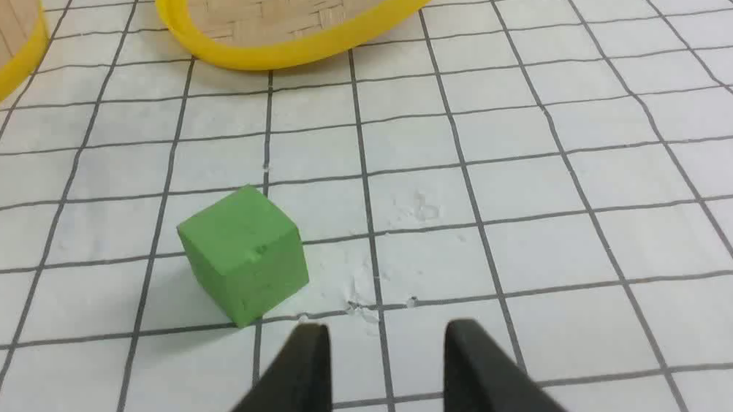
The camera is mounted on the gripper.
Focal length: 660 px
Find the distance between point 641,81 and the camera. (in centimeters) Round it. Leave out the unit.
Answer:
35
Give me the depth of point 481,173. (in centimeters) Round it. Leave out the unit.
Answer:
31
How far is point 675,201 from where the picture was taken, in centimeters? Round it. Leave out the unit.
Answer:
29
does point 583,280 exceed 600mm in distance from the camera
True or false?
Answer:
false
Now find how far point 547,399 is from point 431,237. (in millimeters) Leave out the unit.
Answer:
198
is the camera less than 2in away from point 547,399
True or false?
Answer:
false
